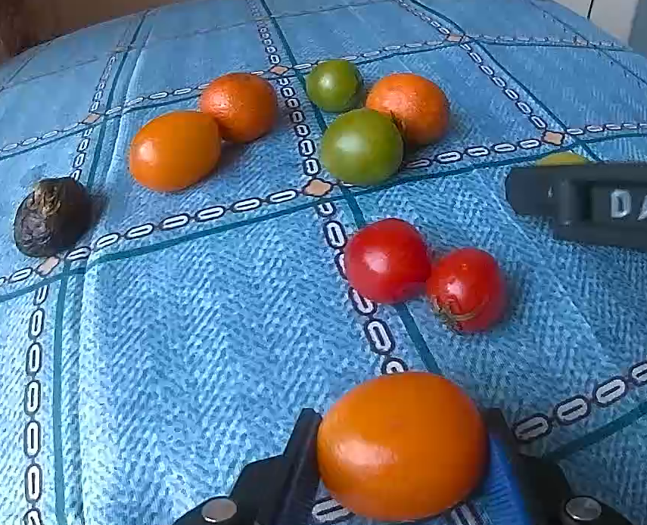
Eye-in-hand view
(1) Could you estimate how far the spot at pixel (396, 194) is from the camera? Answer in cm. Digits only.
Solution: 19.2
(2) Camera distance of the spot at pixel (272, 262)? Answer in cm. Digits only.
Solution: 17.2
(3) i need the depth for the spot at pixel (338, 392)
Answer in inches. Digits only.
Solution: 5.3
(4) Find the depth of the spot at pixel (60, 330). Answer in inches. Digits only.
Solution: 6.2
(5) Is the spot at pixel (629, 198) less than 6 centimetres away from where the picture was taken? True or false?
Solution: false
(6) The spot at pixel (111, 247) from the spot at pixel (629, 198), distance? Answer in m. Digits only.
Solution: 0.182
